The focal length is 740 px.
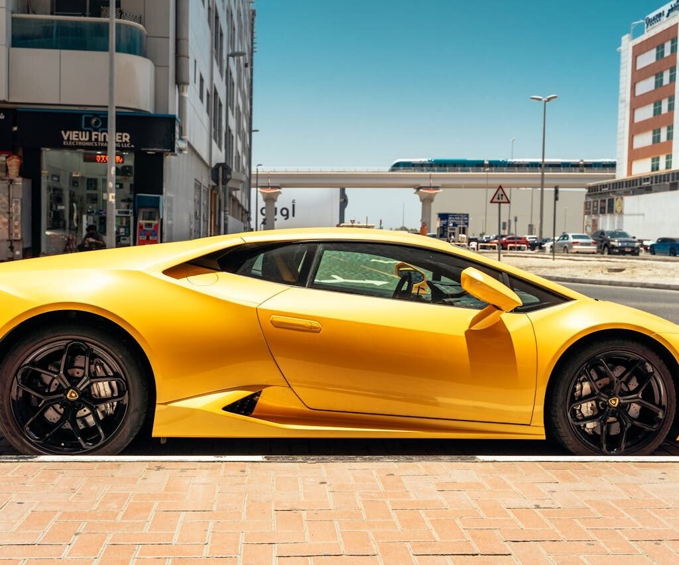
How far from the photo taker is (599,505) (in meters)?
3.17

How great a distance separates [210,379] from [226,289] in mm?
474

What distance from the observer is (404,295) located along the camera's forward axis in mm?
4059

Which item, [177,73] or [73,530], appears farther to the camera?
[177,73]

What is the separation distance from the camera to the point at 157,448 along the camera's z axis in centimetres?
412

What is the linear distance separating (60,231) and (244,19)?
3805cm

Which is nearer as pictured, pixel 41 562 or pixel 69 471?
pixel 41 562

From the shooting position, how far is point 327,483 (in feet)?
11.1

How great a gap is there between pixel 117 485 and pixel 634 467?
248 centimetres

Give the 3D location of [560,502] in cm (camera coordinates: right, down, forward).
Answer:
(95, 95, 319)

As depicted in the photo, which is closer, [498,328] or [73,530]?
[73,530]

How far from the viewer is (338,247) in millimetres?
4137

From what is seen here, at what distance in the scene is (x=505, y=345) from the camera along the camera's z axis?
387 centimetres

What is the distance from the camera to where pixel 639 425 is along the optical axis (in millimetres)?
3986

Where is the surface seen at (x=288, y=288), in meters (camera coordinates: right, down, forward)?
(-0.27, 0.03, 3.94)

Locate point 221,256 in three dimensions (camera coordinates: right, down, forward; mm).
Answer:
(-649, -142, 4074)

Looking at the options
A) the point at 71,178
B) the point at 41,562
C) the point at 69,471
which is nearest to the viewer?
the point at 41,562

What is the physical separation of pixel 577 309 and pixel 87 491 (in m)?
2.65

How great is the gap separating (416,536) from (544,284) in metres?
1.89

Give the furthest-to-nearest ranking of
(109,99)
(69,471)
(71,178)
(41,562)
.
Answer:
(71,178)
(109,99)
(69,471)
(41,562)

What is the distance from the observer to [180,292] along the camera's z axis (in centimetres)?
388

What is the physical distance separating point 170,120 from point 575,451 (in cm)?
1852

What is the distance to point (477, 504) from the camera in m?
3.14
